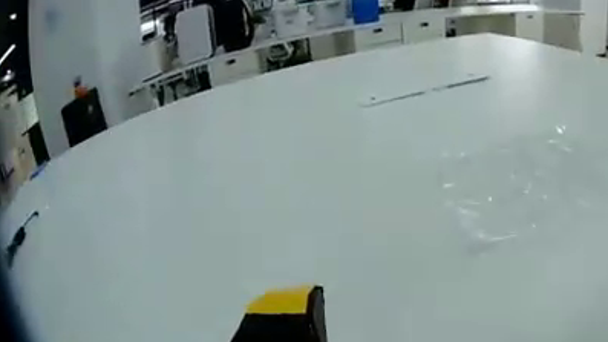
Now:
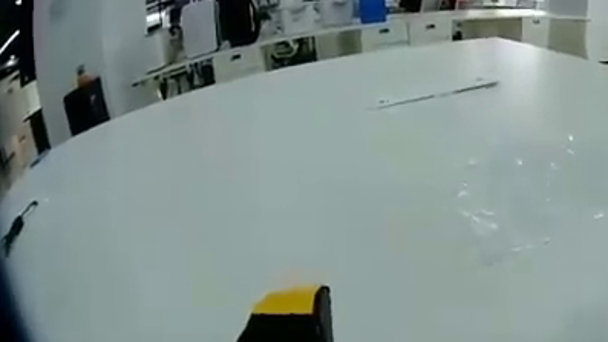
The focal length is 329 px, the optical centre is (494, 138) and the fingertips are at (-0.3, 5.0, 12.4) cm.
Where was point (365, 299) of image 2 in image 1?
[358, 300]
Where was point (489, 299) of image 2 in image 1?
[480, 292]
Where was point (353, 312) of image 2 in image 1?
[345, 311]
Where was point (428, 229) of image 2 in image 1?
[419, 223]
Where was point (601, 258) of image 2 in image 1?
[593, 249]
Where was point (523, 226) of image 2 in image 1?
[516, 219]
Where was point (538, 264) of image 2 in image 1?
[531, 258]
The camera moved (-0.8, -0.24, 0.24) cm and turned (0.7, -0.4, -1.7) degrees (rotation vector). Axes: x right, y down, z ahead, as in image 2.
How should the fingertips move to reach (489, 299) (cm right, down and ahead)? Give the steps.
Match in image 1: (480, 292)
Lens distortion: too large to triangulate
Estimated depth ≈ 22.2 cm
Right of the camera ≈ -0.4 cm
Down from the camera ≈ 11.9 cm
From the fingertips = (right, down, depth) − fingertips = (-0.4, 11.9, 22.2) − (-0.3, 5.0, 12.4) = (-0.1, 6.9, 9.8) cm
Between the fingers? no
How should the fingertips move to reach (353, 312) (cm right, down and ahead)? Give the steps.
Match in image 1: (345, 311)
Lens distortion: noticeable, but triangulation still works here
Corrected for the turn = (345, 311) rotated by (-0.7, 0.4, 1.7) degrees = (342, 311)
Parallax in x = 342 − 353 = -11 px
Pixels from centre = 342 − 494 = -152 px
Depth = (focal length × move right − pixels from centre × move ahead) / parallax = (329 × (-0.8) − (-152) × 0.24) / (-11) = (-263.2 − (-36.48)) / (-11) = -226.72 / (-11) = 20.6 cm
Right of the camera ≈ -10.8 cm
Down from the camera ≈ 13.1 cm
From the fingertips = (right, down, depth) − fingertips = (-10.8, 13.1, 20.6) − (-0.3, 5.0, 12.4) = (-10.5, 8.1, 8.2) cm
Between the fingers? no
